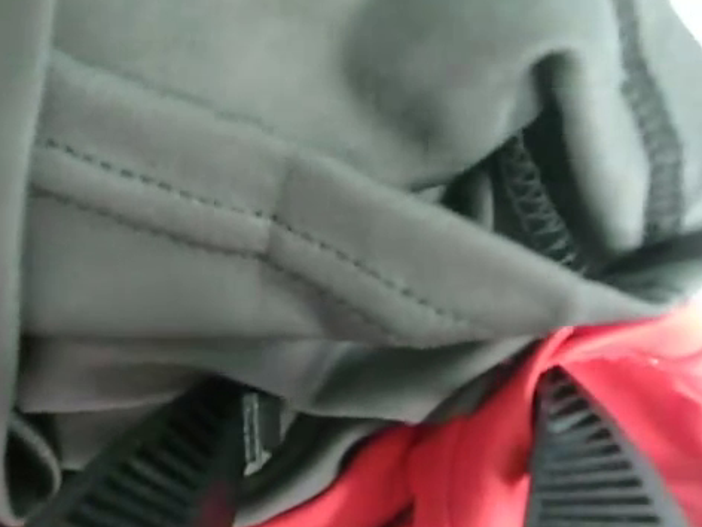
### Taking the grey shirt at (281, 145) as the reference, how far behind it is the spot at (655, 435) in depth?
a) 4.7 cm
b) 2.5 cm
a) 4.7 cm

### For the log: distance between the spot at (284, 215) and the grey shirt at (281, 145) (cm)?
1.0 cm

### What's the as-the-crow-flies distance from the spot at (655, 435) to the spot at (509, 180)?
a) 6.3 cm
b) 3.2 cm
a) 6.3 cm

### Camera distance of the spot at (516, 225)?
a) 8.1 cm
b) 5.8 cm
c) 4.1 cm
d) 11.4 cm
d) 11.4 cm

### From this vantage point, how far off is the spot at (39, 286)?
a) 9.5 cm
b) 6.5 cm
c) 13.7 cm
a) 9.5 cm

